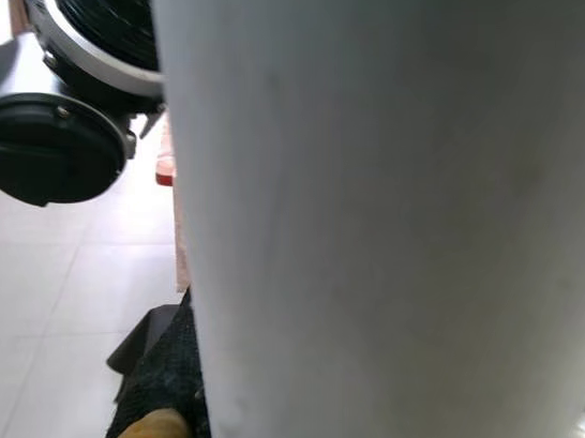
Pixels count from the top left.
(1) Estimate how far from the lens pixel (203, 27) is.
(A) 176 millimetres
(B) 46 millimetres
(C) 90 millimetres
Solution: (B)
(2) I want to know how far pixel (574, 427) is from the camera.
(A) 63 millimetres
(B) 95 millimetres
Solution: (A)
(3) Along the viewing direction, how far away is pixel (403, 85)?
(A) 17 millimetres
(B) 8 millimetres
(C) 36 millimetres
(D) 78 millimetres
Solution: (C)
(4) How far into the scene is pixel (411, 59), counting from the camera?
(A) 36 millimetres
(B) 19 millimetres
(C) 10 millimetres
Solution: (A)
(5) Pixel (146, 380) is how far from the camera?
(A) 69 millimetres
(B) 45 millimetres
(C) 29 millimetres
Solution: (A)
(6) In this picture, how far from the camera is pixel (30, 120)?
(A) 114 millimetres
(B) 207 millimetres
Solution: (B)
